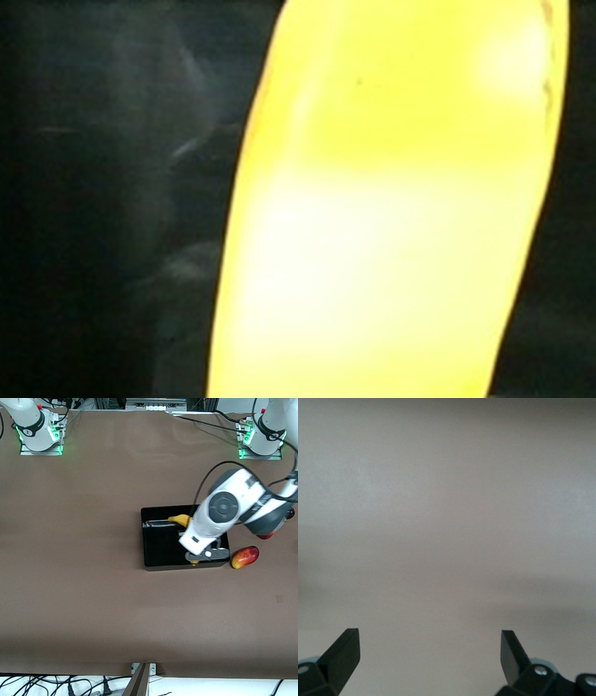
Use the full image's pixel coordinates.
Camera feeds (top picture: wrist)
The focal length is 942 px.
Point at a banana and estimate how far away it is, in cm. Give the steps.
Position in the image: (378, 299)
Endpoints: (229, 227), (516, 288)
Size in the image = √((516 − 229)² + (288 − 227)²) = 293 px
True size ≈ 3.4 cm
Depth = focal length × true size ÷ size in the image = 942 × 3.4 ÷ 293 = 10.9 cm
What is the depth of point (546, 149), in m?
0.106
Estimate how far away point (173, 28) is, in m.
0.310
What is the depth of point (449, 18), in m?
0.102
